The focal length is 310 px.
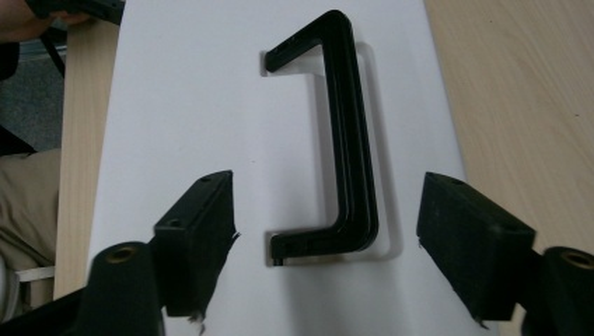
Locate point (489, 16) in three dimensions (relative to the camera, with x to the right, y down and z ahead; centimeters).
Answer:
(20.8, -16.4, 32.6)

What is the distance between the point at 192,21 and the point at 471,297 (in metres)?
0.183

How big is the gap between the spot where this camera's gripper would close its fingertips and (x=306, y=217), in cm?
2.6

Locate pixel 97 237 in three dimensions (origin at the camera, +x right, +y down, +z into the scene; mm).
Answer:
(-86, 30, 131)

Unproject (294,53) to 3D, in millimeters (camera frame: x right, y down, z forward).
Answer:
(-1, -58, 154)

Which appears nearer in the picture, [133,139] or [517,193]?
[133,139]

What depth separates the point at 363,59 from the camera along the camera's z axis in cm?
15.4

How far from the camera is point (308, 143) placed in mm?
144

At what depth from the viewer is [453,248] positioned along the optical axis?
0.082 meters

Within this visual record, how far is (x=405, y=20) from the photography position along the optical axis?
0.159 meters

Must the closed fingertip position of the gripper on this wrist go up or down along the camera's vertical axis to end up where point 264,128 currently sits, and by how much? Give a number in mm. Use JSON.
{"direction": "up", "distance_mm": 26}

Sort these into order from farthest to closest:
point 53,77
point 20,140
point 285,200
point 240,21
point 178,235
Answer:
point 53,77
point 20,140
point 240,21
point 285,200
point 178,235

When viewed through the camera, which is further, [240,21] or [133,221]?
[240,21]

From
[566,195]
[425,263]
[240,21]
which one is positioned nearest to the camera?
[425,263]

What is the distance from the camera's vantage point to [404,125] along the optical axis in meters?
0.143

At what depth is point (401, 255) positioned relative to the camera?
125 millimetres

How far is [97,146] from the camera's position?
1.040 feet

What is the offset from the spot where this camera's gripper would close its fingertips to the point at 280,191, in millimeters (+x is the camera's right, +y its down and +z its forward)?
(-16, 4, 26)

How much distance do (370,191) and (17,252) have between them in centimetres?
45.7

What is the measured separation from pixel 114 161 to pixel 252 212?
0.076 meters

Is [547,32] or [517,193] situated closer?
[517,193]

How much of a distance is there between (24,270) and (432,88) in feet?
1.538

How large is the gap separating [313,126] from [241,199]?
0.048m

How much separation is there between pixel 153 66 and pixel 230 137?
0.206 feet

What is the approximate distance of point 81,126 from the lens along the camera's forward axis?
32.4cm

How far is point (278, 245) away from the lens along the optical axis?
0.419 feet

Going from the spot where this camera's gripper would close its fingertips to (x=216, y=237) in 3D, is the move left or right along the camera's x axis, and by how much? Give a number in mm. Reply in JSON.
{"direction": "left", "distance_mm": 30}
